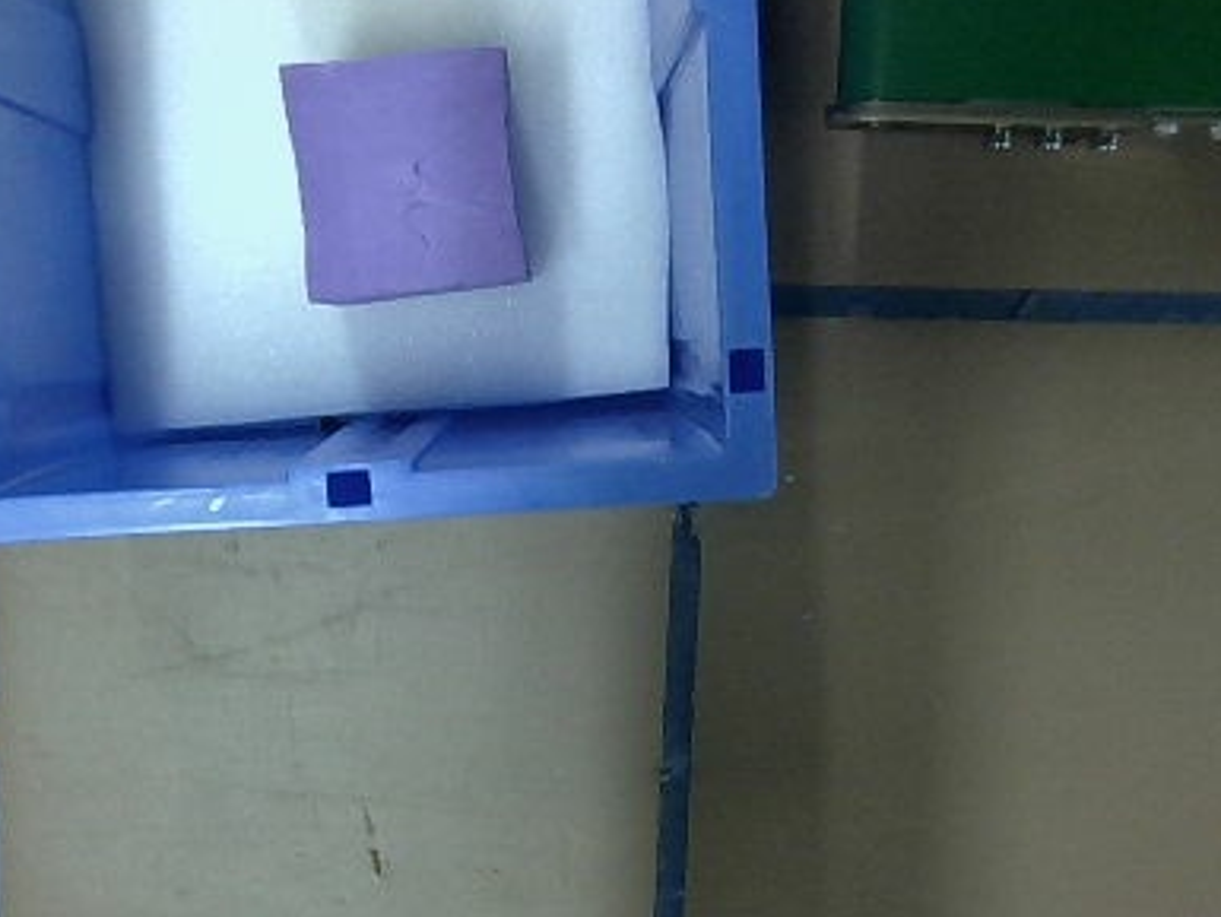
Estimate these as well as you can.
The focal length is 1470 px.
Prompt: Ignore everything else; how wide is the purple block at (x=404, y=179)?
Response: About 2.2 inches, judging by the image.

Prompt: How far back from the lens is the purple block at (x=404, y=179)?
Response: About 15.1 inches from the camera.

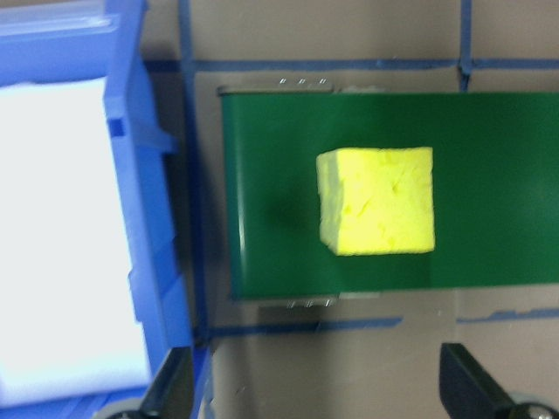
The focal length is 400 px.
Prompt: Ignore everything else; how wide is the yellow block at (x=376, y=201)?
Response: About 2.9 inches, judging by the image.

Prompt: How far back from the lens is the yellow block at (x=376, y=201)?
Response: About 10.0 inches from the camera.

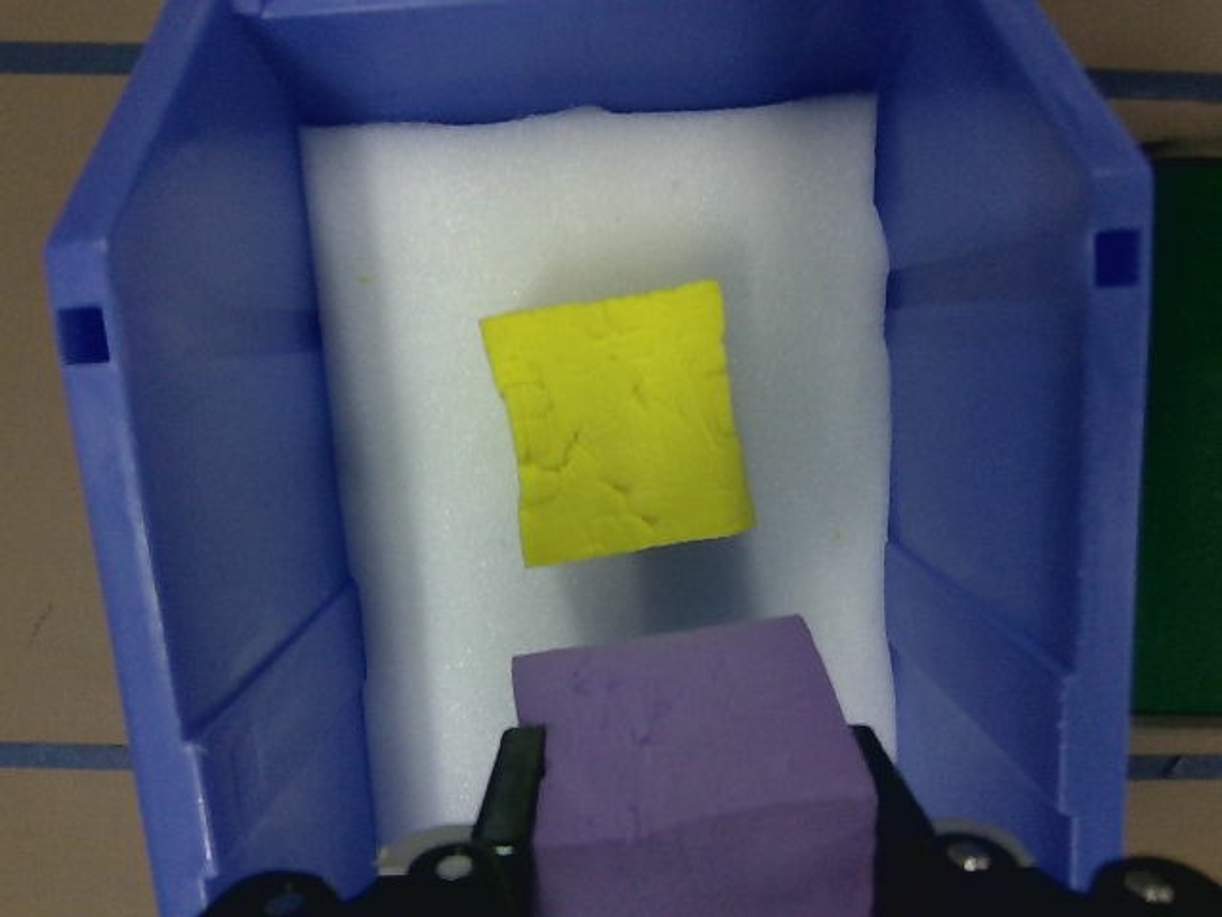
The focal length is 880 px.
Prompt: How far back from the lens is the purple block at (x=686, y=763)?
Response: About 5.5 inches from the camera.

